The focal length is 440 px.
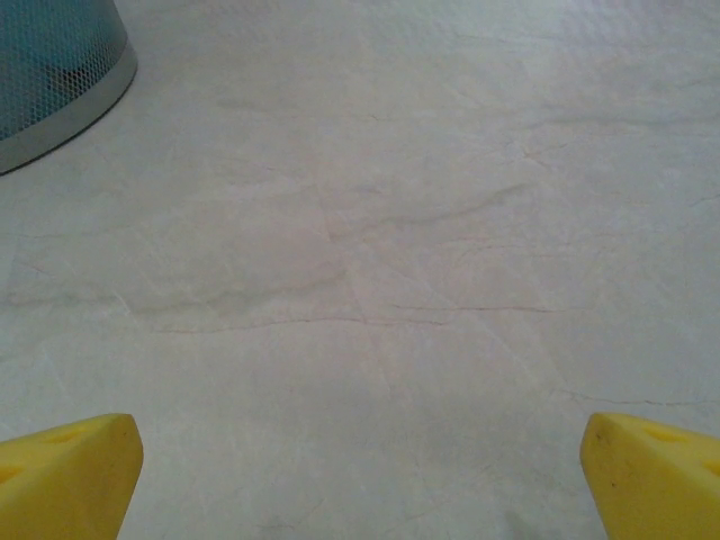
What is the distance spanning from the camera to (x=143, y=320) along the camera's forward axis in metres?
0.18

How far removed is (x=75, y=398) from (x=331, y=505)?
0.10 m

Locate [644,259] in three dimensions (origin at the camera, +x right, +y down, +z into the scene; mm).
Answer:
(116, -5, 176)

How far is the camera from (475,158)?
224 mm

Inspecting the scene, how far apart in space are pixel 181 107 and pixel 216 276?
0.493ft

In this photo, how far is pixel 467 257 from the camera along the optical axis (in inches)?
7.30

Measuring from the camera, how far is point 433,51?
11.63 inches

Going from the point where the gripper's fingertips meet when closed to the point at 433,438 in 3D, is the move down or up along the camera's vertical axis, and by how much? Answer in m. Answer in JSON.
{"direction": "down", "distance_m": 0.018}

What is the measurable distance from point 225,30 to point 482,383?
338mm

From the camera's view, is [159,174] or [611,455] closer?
[611,455]

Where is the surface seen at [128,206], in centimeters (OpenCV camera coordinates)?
(-11.7, -3.4, 22.8)

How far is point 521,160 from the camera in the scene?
8.62 inches

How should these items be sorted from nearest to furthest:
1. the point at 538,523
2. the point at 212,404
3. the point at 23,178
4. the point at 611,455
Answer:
the point at 611,455, the point at 538,523, the point at 212,404, the point at 23,178

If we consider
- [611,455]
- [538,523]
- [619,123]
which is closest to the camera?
[611,455]

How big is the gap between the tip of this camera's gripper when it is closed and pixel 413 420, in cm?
5.8

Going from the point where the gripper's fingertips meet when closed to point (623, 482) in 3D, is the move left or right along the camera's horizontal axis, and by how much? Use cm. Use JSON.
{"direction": "right", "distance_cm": 4.8}

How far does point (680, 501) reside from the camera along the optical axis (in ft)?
0.22

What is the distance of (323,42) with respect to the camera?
0.32m

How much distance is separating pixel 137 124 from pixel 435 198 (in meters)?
0.20

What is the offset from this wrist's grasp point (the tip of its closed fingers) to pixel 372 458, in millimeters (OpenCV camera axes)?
(4, 24, 47)

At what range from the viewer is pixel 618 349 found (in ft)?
0.50

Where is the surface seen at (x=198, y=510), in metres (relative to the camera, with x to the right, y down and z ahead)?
(-0.048, 0.074, 0.135)

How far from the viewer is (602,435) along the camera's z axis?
86mm

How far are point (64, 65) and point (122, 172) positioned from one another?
0.250 ft

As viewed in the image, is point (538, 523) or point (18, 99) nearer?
point (538, 523)

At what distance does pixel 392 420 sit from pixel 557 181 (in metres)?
0.14

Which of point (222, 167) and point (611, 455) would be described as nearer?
point (611, 455)
